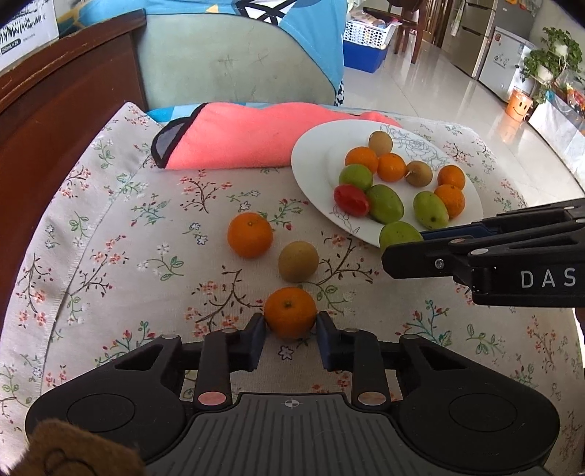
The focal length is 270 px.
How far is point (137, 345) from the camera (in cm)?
15.6
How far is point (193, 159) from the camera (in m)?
0.242
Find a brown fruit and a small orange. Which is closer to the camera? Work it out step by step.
Brown fruit: at (298, 261), depth: about 17.8 cm
Small orange: at (290, 317), depth: about 14.5 cm
Comparison: 14.5 < 17.8
Closer: small orange
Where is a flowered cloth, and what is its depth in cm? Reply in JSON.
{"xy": [110, 278], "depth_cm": 18.2}
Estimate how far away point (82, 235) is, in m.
0.203
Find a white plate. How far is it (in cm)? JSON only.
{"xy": [318, 165], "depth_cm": 25.4}
